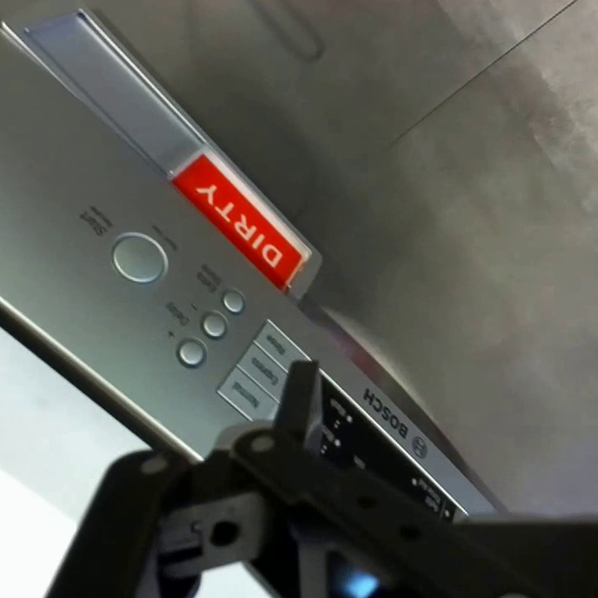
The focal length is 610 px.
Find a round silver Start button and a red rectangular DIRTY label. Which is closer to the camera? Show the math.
Round silver Start button: pixel (140, 257), depth ≈ 25.1 cm
Red rectangular DIRTY label: pixel (242, 220), depth ≈ 31.4 cm
Compare the depths: 25.1 < 31.4
Answer: round silver Start button
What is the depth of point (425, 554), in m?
0.080
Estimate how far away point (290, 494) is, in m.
0.097
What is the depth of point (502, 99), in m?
0.827
